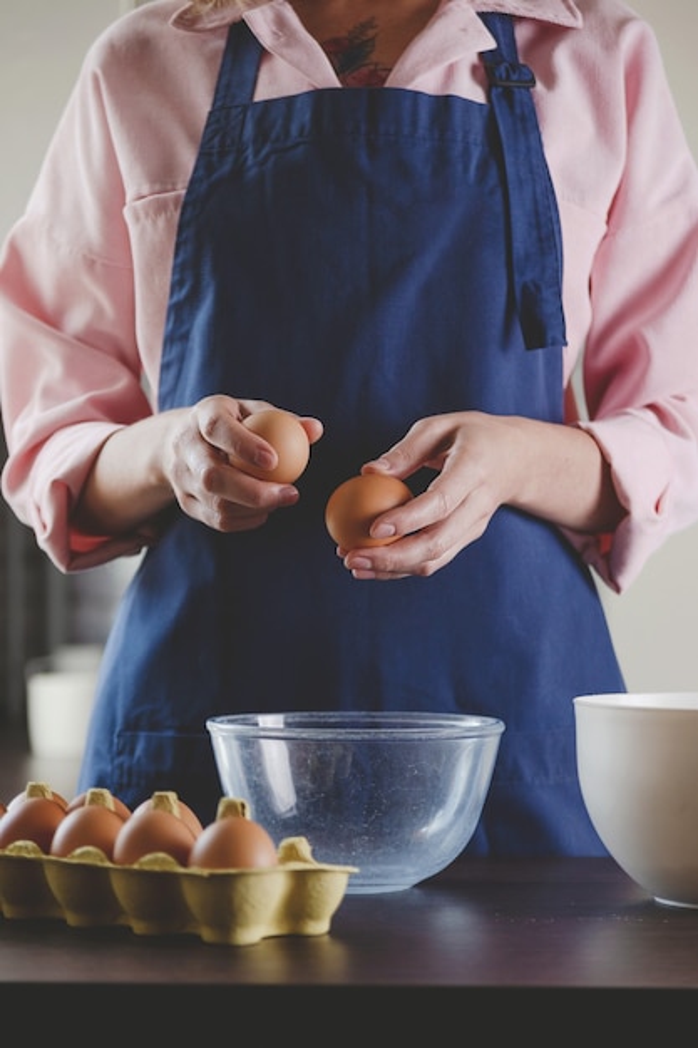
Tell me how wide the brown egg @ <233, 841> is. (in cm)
4.1
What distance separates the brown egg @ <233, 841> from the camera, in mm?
1269
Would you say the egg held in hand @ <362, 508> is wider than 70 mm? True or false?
False.
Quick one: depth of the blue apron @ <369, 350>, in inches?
68.7
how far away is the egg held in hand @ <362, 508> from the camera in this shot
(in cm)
158.4
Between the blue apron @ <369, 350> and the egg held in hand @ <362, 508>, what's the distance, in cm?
19.8
